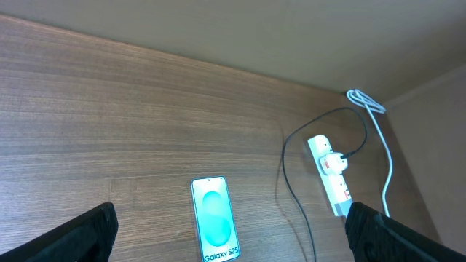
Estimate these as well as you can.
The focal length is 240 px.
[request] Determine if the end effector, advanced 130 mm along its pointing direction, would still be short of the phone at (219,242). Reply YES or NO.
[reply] YES
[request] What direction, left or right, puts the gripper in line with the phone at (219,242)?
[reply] left
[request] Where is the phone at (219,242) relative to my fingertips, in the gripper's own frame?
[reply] left: 24 mm / down: 281 mm / forward: 211 mm
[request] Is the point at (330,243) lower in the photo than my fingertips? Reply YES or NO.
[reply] YES
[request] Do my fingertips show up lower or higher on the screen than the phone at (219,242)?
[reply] higher
